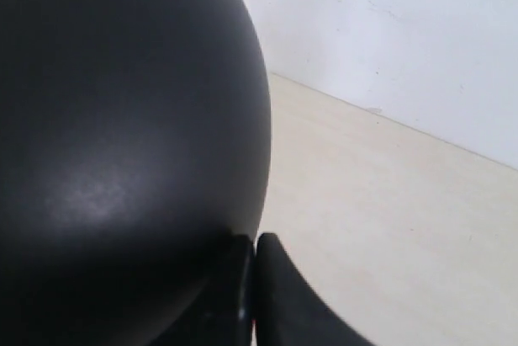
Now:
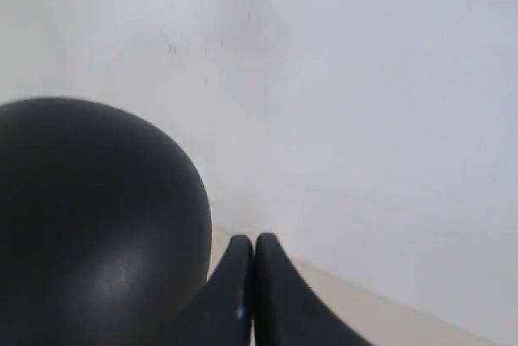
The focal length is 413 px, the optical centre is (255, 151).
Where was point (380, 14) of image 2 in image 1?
out of view
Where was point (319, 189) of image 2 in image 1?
[412, 24]
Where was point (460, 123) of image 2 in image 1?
out of view
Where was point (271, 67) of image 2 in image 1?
out of view
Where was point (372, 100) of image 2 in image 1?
out of view
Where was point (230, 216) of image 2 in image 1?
[284, 62]
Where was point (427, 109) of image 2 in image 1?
out of view
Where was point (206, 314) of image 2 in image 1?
on the gripper
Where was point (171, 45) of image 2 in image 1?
out of view
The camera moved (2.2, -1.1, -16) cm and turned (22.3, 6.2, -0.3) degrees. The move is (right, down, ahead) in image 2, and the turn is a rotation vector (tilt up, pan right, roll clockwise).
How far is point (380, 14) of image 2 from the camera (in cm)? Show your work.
In image 1: out of view, so can't triangulate
Depth ~ 50.3 cm
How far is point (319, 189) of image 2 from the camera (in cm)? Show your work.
In image 1: (412, 24)
Lens distortion: small
With the camera's turn undone = (412, 24) rotated by (-22.3, -6.2, 0.3) degrees = (357, 191)
Shift in x = 357 - 319 = 38 px
Pixels from centre = 357 - 255 = 102 px
Depth = (focal length * move right - pixels from centre * move ahead) / shift = (413 * 2.2 - 102 * (-16)) / 38 = (908.6 - (-1632)) / 38 = 2540.6 / 38 = 66.9 cm
